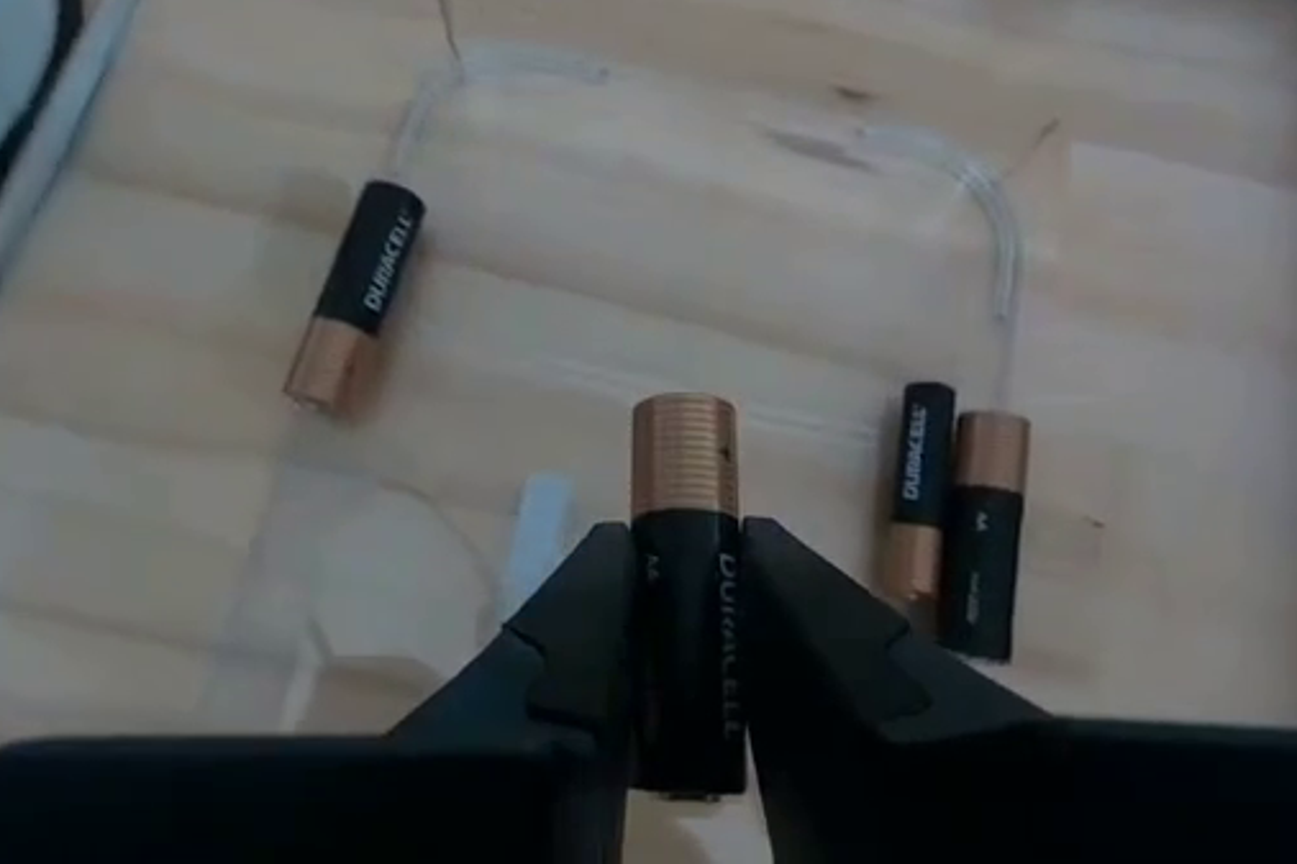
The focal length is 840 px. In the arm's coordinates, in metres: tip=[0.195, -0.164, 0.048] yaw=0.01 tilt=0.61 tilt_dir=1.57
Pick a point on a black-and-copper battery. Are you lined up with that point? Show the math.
Black-and-copper battery: at (683, 455)
Spot straight below the gripper: (668, 549)
Error right in the picture ≈ 0.001 m
Error up in the picture ≈ 0.010 m
Picture right, in the arm's axes = (cos(yaw), sin(yaw)) = (cos(0.01), sin(0.01)) = (1.000, 0.010)
Picture up, in the arm's axes = (-sin(yaw), cos(yaw)) = (-0.010, 1.000)
Move = error right · picture right + error up · picture up = 0.001 · (1.000, 0.010) + 0.010 · (-0.010, 1.000) = (0.001, 0.010) m
Goal = tip + move = (0.195, -0.164) + (0.001, 0.010) = (0.196, -0.154) m
Length of the move = √(0.001² + 0.010²) = 0.010 m
Lined up (within 0.02 m)? 0.010 < 0.02, so yes
